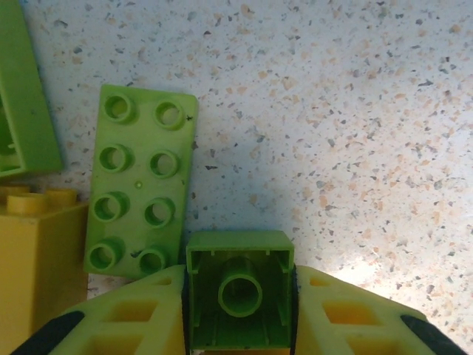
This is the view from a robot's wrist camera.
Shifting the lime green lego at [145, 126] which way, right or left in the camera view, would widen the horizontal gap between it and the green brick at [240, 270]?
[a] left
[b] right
a
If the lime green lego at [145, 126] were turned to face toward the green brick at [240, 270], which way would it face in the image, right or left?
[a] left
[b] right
b
